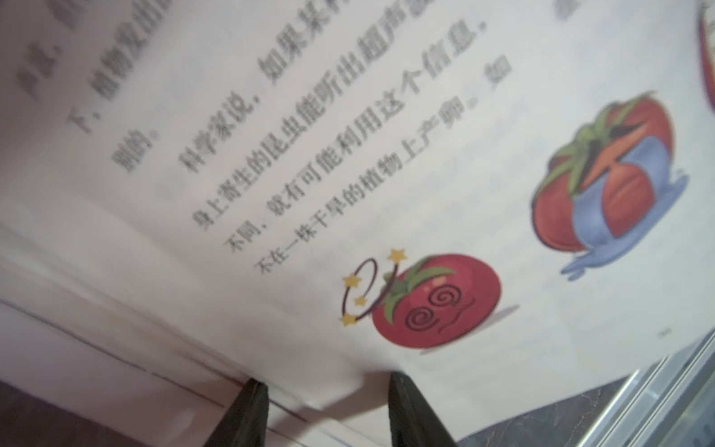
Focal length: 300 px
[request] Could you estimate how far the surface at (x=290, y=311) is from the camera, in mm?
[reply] 83 mm
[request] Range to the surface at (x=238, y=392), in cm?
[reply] 9.0 cm
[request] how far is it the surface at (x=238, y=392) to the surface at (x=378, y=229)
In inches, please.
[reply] 2.6 in
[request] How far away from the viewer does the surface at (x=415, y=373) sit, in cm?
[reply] 10.2 cm
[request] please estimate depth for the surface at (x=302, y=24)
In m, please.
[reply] 0.048 m
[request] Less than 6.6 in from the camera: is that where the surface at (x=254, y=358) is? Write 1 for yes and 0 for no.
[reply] 1
